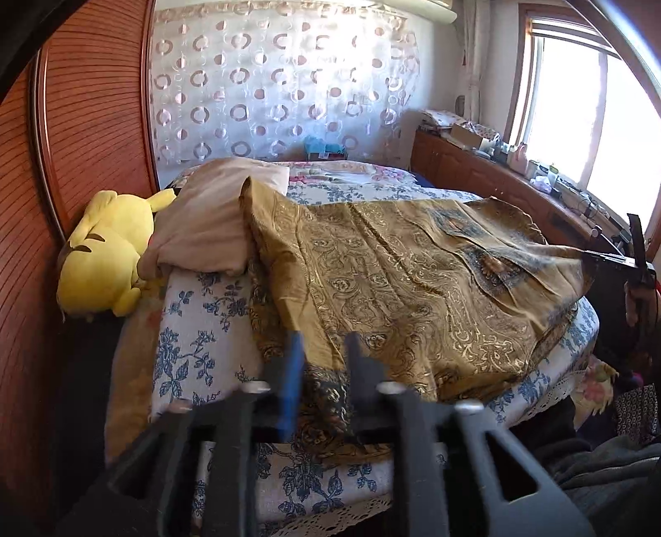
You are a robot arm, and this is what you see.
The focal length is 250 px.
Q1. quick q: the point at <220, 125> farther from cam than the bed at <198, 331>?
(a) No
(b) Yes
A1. b

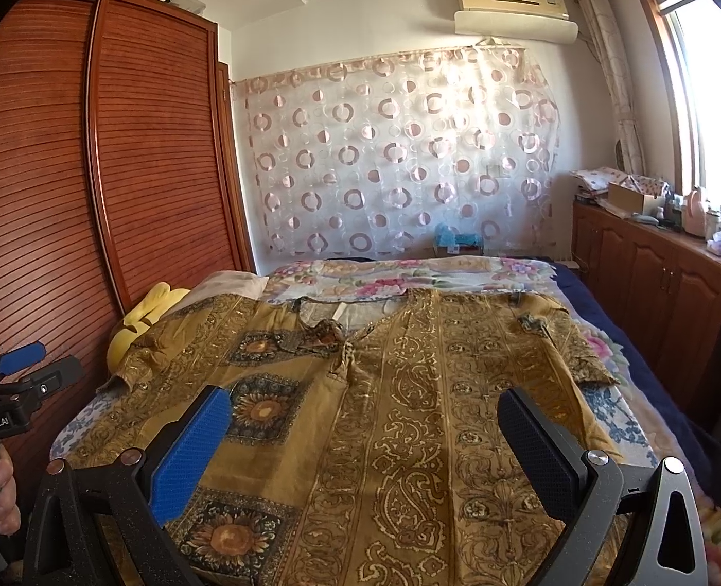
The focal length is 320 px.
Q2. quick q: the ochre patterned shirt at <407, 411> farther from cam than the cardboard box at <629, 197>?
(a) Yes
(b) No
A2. b

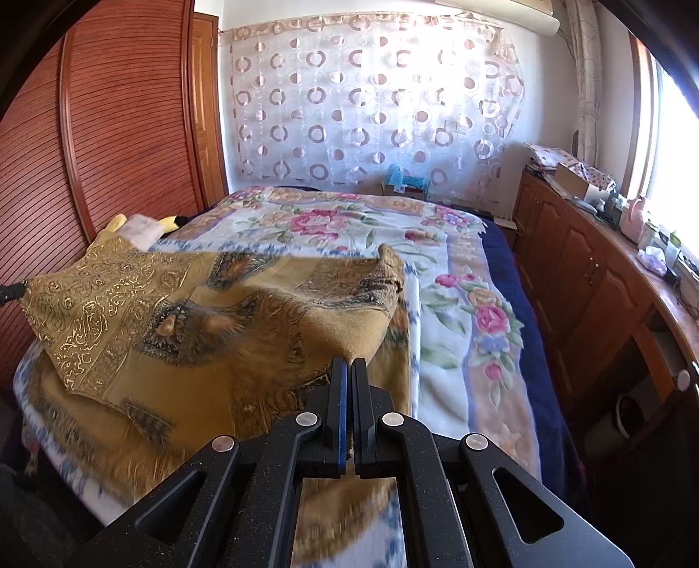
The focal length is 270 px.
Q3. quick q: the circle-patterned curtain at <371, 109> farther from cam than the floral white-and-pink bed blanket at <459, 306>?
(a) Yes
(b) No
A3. a

